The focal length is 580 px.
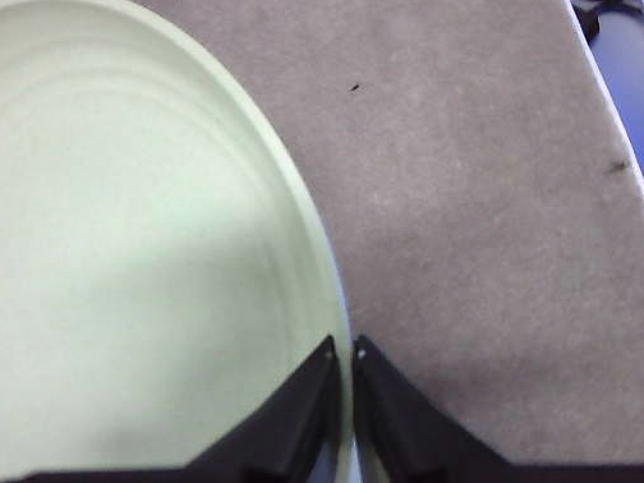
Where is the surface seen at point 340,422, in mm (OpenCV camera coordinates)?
(4, 36, 117)

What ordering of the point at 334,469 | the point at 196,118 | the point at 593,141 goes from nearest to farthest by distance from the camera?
the point at 334,469
the point at 196,118
the point at 593,141

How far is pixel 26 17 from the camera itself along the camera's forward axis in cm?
15.0

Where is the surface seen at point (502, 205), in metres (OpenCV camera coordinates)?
(0.098, -0.020, 0.310)

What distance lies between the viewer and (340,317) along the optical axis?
0.423 ft

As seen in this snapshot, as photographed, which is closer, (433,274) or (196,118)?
(196,118)

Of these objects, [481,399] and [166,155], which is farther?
[481,399]

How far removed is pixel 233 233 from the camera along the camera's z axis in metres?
0.151

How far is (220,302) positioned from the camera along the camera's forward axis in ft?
0.510

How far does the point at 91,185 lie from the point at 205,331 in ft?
0.169

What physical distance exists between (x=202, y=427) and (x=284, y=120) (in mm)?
263

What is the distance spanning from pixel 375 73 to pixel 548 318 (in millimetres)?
178

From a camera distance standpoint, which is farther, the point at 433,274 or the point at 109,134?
the point at 433,274

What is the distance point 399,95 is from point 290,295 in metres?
0.232

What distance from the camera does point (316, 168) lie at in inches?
14.59

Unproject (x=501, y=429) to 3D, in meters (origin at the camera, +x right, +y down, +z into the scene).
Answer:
(0.093, 0.098, 0.298)

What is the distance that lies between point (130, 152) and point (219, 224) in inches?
1.25

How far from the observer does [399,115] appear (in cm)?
34.6

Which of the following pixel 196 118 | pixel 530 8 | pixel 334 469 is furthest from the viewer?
pixel 530 8

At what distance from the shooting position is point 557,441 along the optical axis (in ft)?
0.933

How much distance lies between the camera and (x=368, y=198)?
0.350m

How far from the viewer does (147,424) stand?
0.165 m

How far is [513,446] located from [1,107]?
0.878ft
